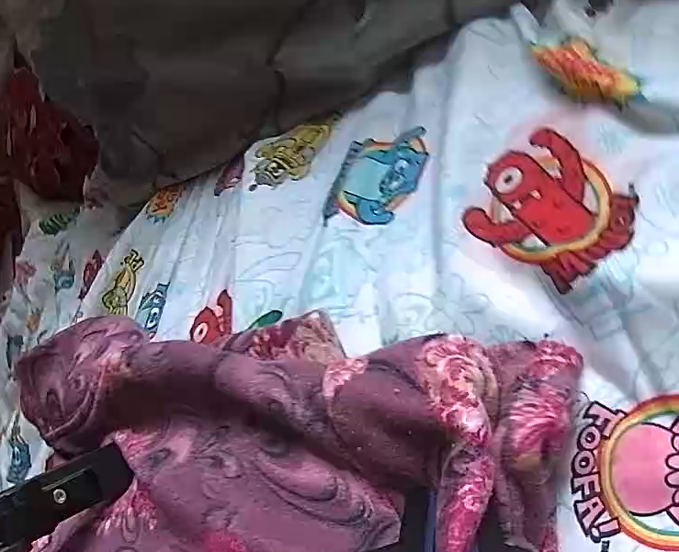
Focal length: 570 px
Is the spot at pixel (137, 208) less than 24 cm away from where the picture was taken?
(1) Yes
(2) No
2

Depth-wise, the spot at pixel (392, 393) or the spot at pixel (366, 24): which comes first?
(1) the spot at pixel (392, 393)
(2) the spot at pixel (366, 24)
1

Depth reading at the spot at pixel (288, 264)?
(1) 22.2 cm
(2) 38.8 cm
1

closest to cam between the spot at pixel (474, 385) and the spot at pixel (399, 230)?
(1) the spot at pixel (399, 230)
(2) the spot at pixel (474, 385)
2

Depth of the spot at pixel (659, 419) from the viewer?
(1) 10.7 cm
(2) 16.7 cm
1

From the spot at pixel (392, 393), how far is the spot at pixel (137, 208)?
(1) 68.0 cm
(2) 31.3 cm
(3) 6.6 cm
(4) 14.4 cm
2

